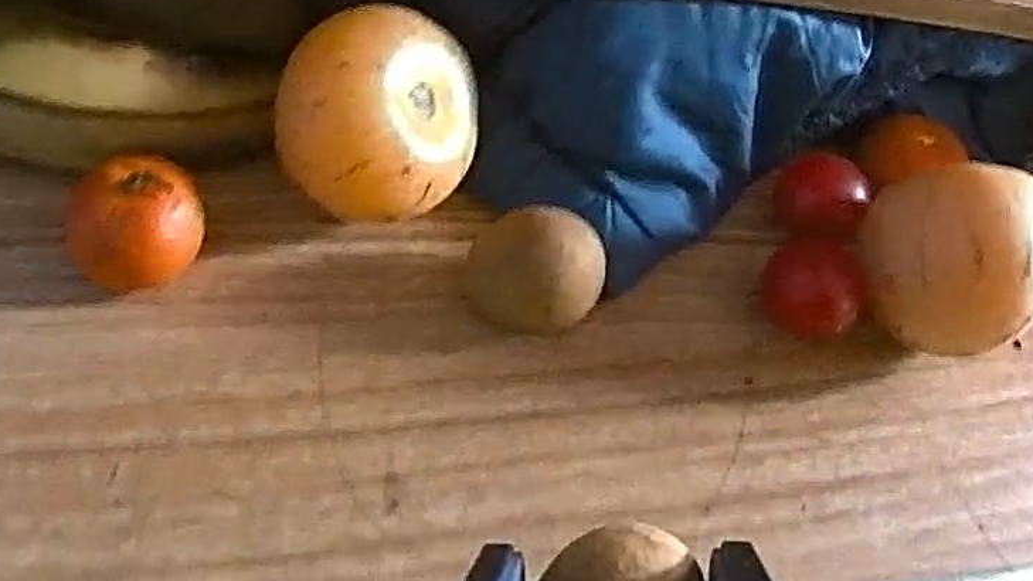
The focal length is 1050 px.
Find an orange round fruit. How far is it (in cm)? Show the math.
Location: (380, 98)
Endpoints: (376, 4), (376, 221)
Size in the image = 221 − 4 = 217 px
Actual size ≈ 4.7 cm
Depth = focal length × actual size ÷ size in the image = 1050 × 4.7 ÷ 217 = 22.7 cm
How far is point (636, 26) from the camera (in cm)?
23.0
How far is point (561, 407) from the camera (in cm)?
22.4
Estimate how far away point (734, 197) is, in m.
0.267
